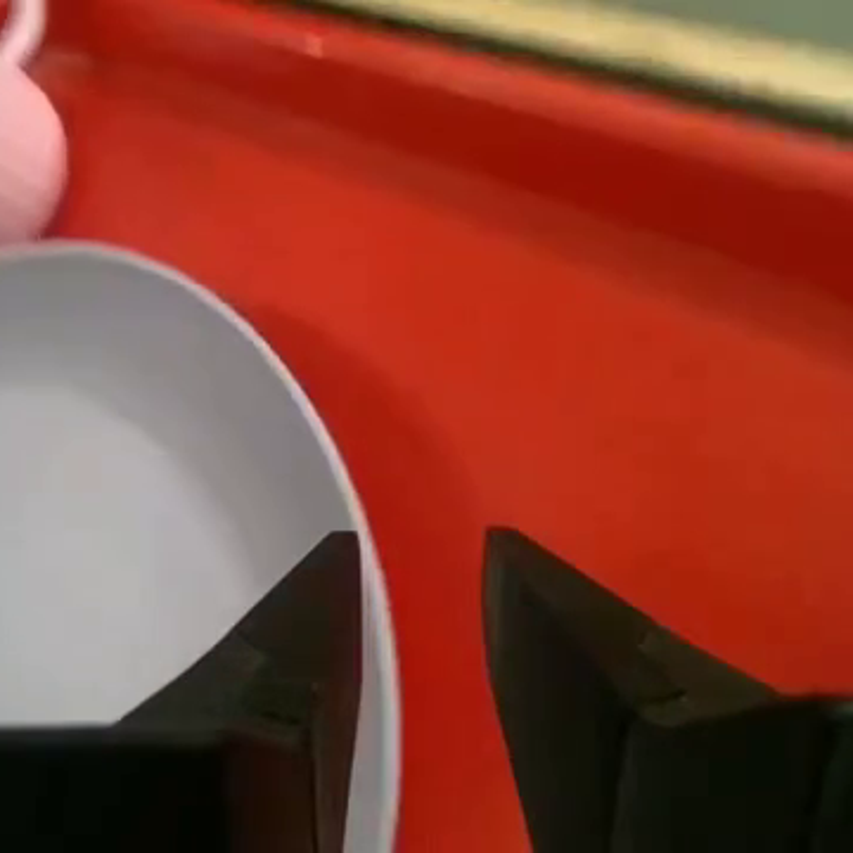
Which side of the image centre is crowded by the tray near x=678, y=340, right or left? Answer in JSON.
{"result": "right"}
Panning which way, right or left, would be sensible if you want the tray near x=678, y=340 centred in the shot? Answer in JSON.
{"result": "right"}
